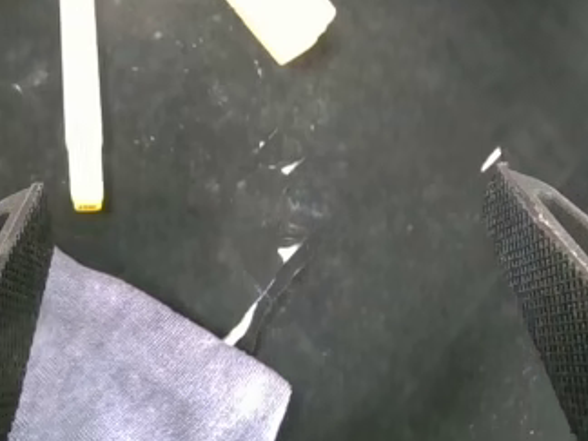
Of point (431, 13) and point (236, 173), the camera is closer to point (236, 173).
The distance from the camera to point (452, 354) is 31 centimeters.
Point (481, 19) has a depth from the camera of 39 centimeters.
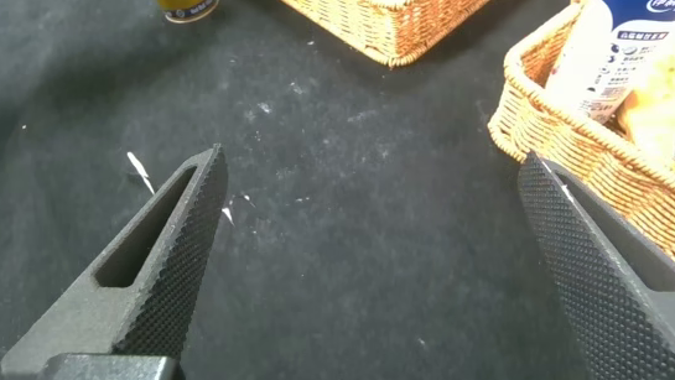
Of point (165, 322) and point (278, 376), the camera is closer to point (165, 322).
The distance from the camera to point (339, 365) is 24 centimeters.
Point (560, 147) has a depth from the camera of 26 centimeters.
